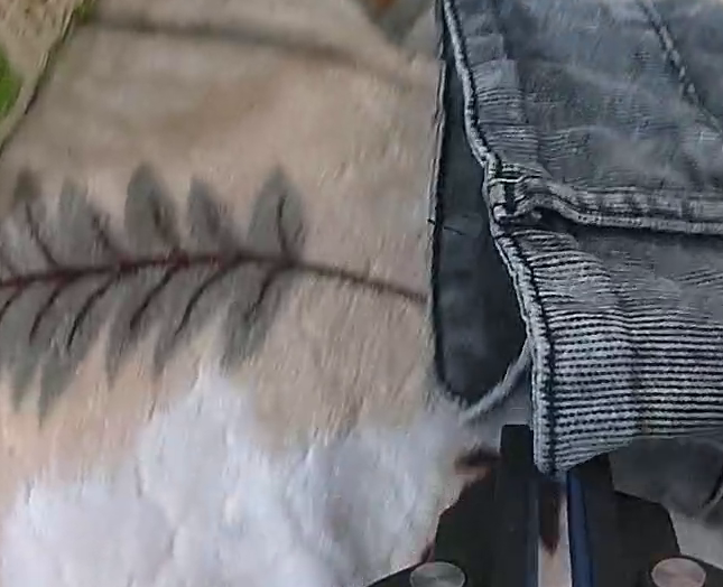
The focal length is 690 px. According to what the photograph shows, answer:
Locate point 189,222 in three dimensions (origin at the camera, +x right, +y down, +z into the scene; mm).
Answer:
(-49, -19, 191)

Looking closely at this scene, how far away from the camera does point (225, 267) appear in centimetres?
18.6

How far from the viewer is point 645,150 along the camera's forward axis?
0.500 ft

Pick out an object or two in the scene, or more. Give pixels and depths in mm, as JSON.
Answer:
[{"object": "leaf-print blanket", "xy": [207, 416], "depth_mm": 168}]

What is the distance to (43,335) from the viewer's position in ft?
0.570

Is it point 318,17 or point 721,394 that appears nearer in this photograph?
point 721,394

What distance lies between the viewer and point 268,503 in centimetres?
15.9

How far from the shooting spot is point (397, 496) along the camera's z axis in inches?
6.37

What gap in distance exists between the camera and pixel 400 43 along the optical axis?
0.232 metres

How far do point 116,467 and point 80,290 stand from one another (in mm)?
49

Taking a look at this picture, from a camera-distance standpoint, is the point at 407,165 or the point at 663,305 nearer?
the point at 663,305

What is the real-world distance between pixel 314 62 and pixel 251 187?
5.5 centimetres

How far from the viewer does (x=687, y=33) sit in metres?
0.175

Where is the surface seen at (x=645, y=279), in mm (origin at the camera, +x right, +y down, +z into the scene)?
(54, -3, 123)

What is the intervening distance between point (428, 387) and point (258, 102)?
10.5 cm

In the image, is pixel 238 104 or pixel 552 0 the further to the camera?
pixel 238 104

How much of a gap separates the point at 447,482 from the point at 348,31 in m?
0.155

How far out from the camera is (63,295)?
179mm
